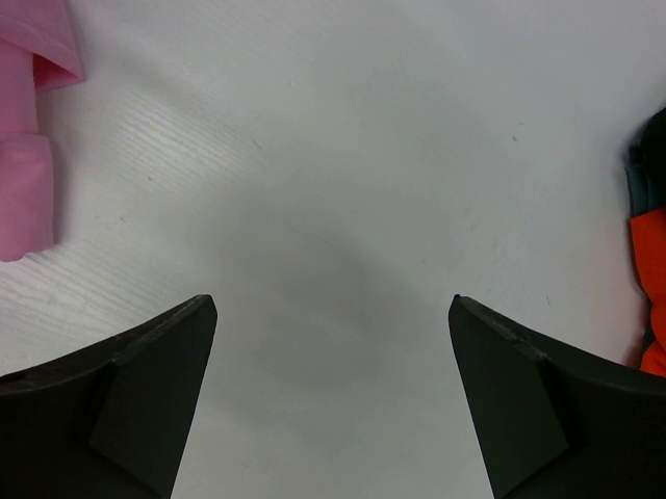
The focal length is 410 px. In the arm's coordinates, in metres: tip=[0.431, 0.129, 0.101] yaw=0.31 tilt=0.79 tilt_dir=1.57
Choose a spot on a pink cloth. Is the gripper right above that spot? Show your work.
Pink cloth: pixel (37, 51)
Going straight down, the gripper lands at: (283, 266)
Gap right in the picture: about -0.109 m
Gap up in the picture: about 0.103 m
Picture right, in the arm's axes = (cos(yaw), sin(yaw)) = (cos(0.31), sin(0.31)) = (0.952, 0.305)
Picture up, in the arm's axes = (-sin(yaw), cos(yaw)) = (-0.305, 0.952)
Move = gap right * picture right + gap up * picture up = -0.109 * (0.952, 0.305) + 0.103 * (-0.305, 0.952) = (-0.135, 0.065) m
Goal = tip + move = (0.431, 0.129) + (-0.135, 0.065) = (0.296, 0.194) m
Distance to move = sqrt((-0.135)^2 + 0.065^2) = 0.150 m
Lined up (within 0.02 m)? 0.150 >= 0.02, so no
